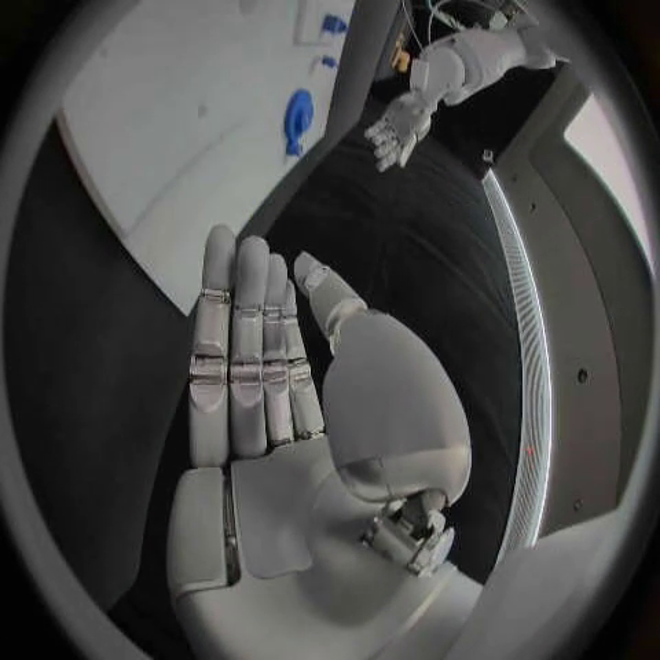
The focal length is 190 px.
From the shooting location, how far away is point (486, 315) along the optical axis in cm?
95.8

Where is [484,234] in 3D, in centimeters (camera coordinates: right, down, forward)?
(156.6, -74.7, 131.9)

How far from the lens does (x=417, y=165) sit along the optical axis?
52.65 inches

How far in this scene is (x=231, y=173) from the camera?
152 mm

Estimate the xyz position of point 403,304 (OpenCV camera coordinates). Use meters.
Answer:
(0.366, -0.093, 0.812)

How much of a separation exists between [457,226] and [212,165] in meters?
1.668

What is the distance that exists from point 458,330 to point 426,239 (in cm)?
48.9

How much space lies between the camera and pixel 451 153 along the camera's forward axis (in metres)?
1.881

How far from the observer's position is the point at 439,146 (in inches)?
71.05

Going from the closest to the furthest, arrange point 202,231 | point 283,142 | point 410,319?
point 202,231 → point 283,142 → point 410,319

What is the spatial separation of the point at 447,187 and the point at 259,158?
1991mm

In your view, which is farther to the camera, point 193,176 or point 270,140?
point 270,140

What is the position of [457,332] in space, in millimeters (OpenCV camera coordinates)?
(710, 11, 844)

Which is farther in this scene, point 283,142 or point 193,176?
point 283,142

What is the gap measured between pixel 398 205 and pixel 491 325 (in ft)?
2.956

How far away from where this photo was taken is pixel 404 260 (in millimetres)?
901

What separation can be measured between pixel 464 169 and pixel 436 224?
6.028 feet

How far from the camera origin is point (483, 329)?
91.0 centimetres

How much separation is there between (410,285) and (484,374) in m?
0.618

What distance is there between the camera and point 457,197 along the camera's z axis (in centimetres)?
137.3

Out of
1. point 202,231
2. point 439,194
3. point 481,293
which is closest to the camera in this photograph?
point 202,231

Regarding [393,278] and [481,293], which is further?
[481,293]

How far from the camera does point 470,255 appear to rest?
111.1 cm
